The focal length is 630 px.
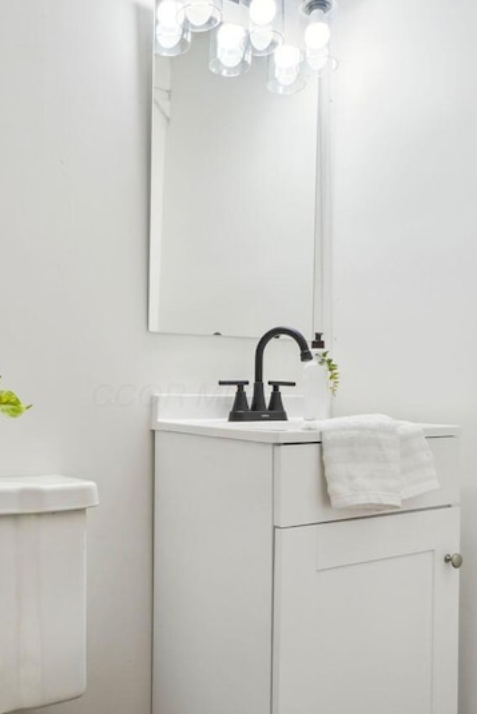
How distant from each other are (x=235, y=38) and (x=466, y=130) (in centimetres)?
57

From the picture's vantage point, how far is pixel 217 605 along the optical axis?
46.0 inches

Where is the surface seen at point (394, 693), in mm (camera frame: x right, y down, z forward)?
(293, 640, 1189)

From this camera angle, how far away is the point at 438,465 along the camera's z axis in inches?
50.5

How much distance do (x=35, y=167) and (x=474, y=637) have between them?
4.46 feet

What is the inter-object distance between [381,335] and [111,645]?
0.98 meters

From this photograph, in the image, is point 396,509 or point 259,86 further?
point 259,86

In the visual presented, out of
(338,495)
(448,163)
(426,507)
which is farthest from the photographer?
(448,163)

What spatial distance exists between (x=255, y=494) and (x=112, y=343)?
1.61 ft

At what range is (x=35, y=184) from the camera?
1.28m

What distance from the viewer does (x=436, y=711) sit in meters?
1.26

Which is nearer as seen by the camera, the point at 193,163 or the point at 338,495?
the point at 338,495

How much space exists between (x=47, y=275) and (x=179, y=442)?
1.45 ft

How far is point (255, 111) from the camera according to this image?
163 centimetres

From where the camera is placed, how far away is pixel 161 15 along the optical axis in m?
1.43

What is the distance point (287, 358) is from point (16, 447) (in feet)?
2.48

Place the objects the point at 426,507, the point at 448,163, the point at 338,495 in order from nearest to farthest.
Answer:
the point at 338,495 → the point at 426,507 → the point at 448,163

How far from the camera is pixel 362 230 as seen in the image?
1699mm

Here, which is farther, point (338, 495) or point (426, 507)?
point (426, 507)

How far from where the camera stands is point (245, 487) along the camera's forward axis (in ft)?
3.65

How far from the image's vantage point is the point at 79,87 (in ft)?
4.43

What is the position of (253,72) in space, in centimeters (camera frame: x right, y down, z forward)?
(3, -70, 162)

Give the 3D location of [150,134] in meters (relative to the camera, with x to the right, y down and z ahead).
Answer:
(-0.21, -0.51, 1.45)
